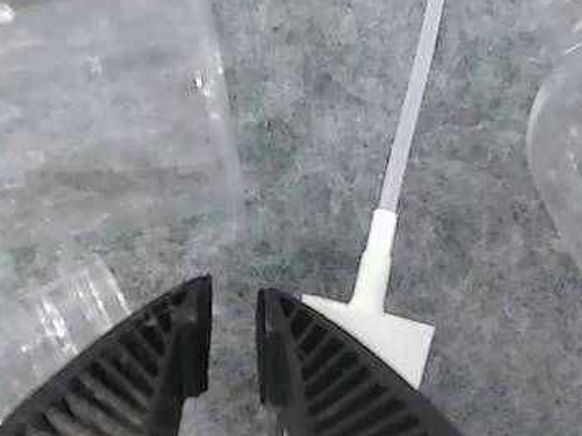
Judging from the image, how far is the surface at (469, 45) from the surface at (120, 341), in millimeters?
87 mm
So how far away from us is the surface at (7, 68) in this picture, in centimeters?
14.4 cm
